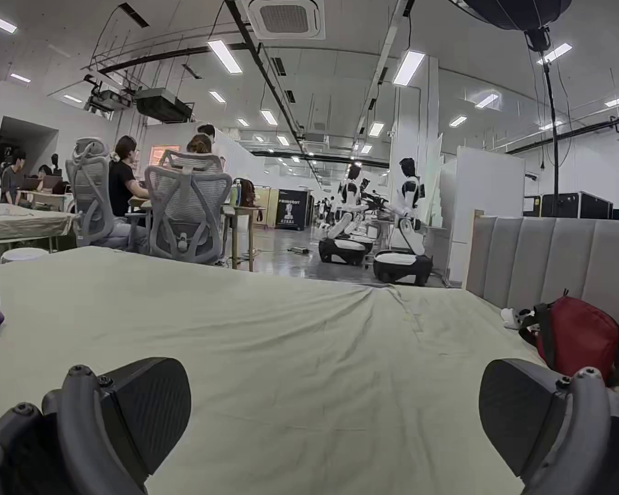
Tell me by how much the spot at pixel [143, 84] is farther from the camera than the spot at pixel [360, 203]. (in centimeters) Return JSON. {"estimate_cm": 178}
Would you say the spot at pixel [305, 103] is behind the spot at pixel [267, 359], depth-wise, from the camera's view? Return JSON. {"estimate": true}
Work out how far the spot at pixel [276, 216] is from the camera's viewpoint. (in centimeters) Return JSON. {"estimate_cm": 804}
